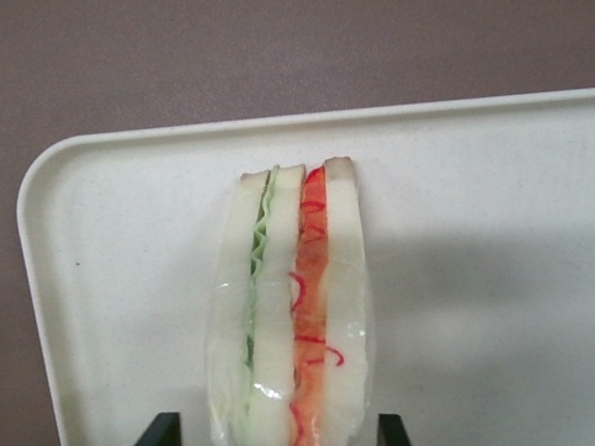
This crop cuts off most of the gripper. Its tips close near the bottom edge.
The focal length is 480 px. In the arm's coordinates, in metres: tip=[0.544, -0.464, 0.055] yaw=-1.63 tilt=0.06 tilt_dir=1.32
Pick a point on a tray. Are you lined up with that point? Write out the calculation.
Tray: pixel (513, 286)
Spot straight below the gripper: (281, 431)
Offset right in the picture ≈ 0.094 m
Offset up in the picture ≈ 0.042 m
Picture right, in the arm's axes = (cos(yaw), sin(yaw)) = (cos(-1.63), sin(-1.63)) = (-0.059, -0.998)
Picture up, in the arm's axes = (-sin(yaw), cos(yaw)) = (0.998, -0.059)
Move = offset right × picture right + offset up × picture up = 0.094 × (-0.059, -0.998) + 0.042 × (0.998, -0.059) = (0.036, -0.096) m
Goal = tip + move = (0.544, -0.464) + (0.036, -0.096) = (0.580, -0.560) m
Length of the move = √(0.036² + (-0.096)²) = 0.103 m
Lined up (within 0.02 m)? 0.103 ≥ 0.02, so no
